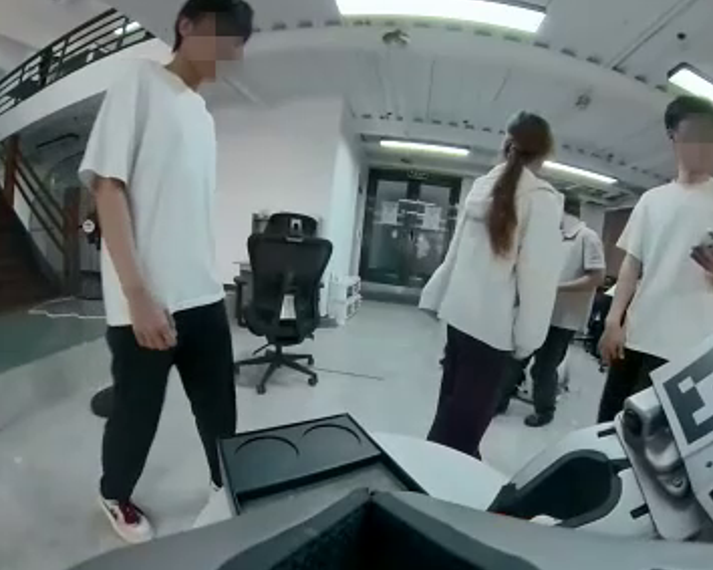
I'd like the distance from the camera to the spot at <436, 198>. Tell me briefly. That's 5.0 meters.
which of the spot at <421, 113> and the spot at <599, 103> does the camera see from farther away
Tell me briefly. The spot at <421, 113> is more distant.
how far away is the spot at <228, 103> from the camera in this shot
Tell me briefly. That's 3.7 meters.
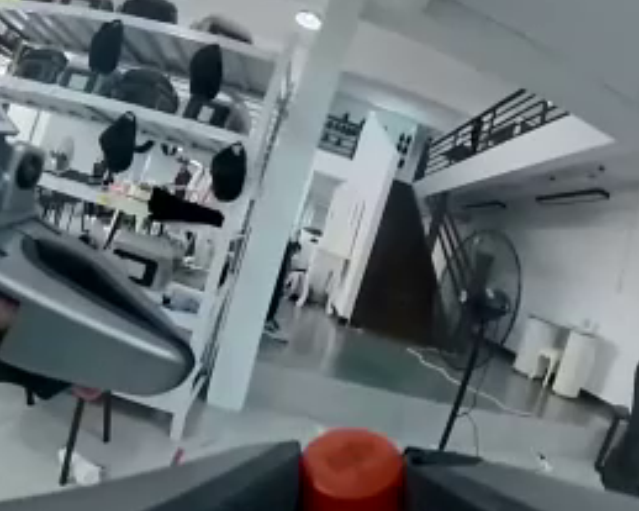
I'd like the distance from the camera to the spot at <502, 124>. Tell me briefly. That's 5.0 meters.
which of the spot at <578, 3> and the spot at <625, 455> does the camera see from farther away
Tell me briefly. The spot at <578, 3> is more distant.
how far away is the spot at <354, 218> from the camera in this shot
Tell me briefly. That's 5.1 meters.
